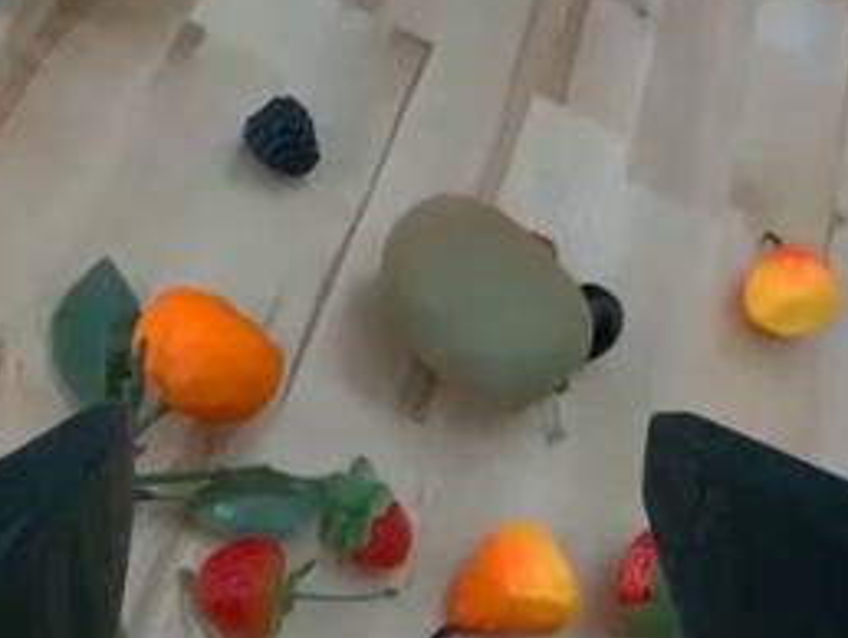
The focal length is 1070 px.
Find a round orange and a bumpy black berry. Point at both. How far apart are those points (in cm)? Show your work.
Round orange: at (212, 356), depth ≈ 28.6 cm
Bumpy black berry: at (277, 126), depth ≈ 35.6 cm
Difference across the image ≈ 7.3 cm
Depth difference = 35.6 - 28.6 = 7.0 cm
Total distance = √(difference across the image² + depth difference²) = √(7.3² + 7.0²) = 10.1 cm
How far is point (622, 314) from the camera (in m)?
0.352
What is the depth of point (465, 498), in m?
0.326
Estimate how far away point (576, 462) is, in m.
0.342
